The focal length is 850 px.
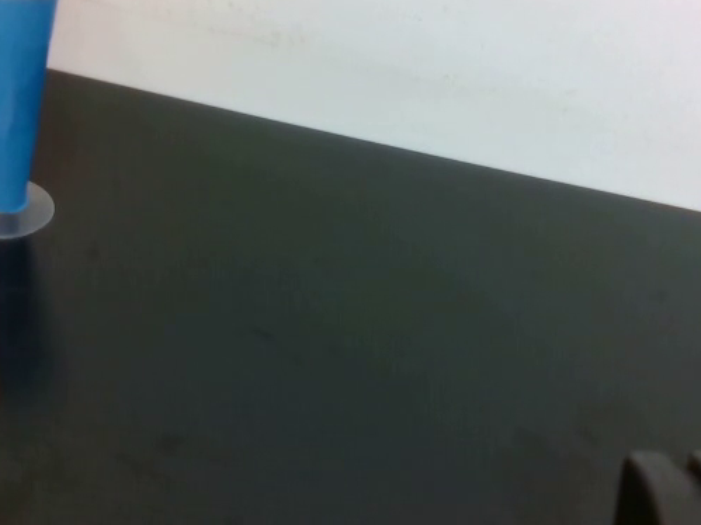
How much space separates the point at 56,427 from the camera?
341 millimetres

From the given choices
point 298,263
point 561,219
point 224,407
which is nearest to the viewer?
point 224,407

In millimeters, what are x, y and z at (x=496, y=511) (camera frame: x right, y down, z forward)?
(63, 108, 368)

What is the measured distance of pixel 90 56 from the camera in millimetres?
558

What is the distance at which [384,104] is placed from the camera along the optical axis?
0.585 meters

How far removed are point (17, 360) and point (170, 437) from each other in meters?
0.075

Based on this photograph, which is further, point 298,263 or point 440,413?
point 298,263

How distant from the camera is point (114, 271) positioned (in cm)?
42.2

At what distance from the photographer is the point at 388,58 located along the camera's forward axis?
1.850ft

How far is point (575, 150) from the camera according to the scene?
0.612 meters

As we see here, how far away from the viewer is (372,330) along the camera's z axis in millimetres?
439

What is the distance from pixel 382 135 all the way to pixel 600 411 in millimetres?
255

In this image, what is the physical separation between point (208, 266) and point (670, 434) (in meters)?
0.253

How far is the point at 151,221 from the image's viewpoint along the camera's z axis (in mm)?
462

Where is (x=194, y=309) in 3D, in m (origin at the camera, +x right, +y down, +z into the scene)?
(-0.076, 0.023, 0.415)

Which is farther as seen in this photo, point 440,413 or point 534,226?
point 534,226

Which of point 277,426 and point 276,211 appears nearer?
point 277,426

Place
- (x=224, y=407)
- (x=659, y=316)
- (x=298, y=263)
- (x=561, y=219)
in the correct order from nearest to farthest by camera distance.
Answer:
(x=224, y=407) < (x=298, y=263) < (x=659, y=316) < (x=561, y=219)

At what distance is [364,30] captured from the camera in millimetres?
551

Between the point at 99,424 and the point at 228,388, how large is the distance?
6.0 cm

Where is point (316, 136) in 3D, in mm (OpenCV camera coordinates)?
(-23, -86, 582)

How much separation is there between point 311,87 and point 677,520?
50.6 centimetres

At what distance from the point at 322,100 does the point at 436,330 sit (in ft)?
0.675
